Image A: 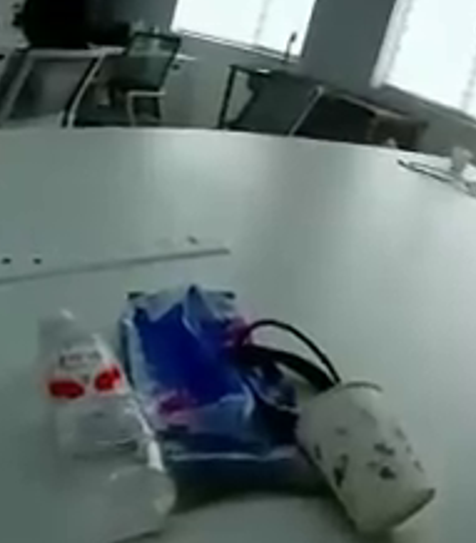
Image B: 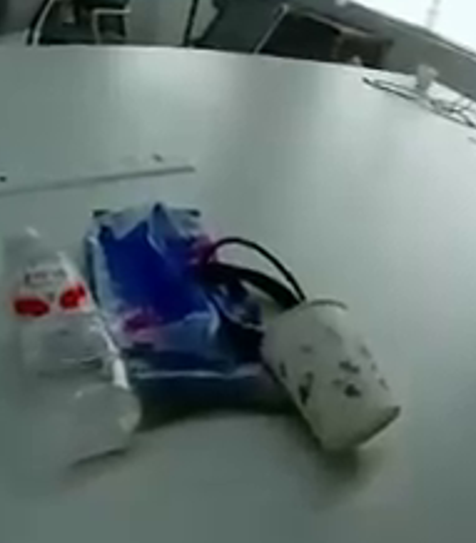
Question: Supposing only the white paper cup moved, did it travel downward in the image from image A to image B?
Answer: No.

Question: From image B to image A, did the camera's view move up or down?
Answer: Up.

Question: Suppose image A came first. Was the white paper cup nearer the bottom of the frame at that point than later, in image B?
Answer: Yes.

